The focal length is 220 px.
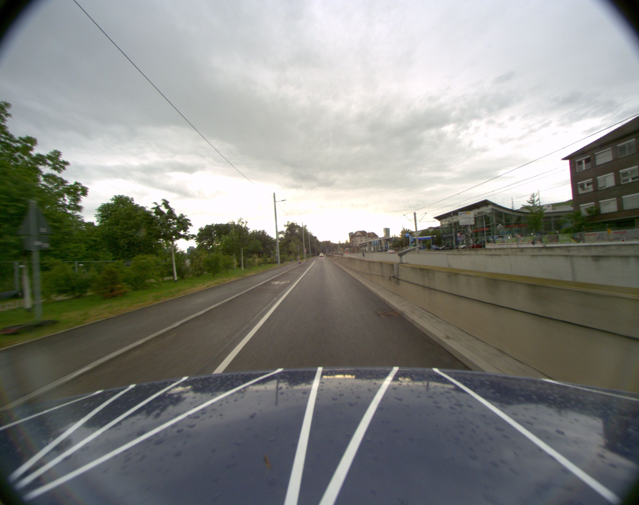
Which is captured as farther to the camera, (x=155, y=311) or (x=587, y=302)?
(x=587, y=302)

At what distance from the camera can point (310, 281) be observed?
13.6m

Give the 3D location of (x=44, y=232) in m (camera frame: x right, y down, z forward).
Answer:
(-6.33, -0.50, 5.13)

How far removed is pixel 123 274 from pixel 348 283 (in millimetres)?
10784

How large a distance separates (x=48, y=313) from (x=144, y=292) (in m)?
3.77

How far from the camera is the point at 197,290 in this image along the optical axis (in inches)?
450

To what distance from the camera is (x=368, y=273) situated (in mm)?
11239

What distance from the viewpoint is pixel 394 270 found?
7.06 m

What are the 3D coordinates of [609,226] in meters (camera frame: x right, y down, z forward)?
(48.28, -4.71, 37.59)

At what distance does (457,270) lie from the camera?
19.5 m

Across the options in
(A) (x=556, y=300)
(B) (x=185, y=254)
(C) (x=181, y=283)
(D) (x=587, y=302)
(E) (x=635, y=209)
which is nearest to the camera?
(D) (x=587, y=302)

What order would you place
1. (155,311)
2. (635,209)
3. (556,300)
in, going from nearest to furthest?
1. (155,311)
2. (556,300)
3. (635,209)

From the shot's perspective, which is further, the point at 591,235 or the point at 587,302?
the point at 591,235

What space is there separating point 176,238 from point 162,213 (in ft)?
7.59

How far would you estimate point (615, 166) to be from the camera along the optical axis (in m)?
33.4

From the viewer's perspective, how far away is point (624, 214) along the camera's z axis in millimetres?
32825

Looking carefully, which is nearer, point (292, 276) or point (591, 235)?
point (292, 276)

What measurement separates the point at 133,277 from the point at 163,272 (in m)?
5.97

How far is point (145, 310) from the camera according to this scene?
24.2 feet

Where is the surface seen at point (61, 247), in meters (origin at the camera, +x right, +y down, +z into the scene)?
(-8.16, -0.24, 7.06)

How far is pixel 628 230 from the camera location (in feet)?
99.8

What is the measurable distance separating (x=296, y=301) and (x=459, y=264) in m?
17.0

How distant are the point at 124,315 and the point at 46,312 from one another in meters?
3.84
